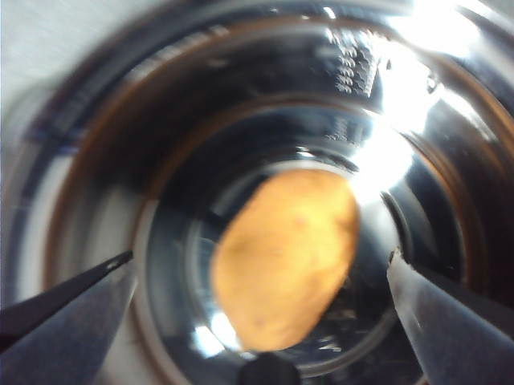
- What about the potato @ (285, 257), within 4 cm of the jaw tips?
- yes
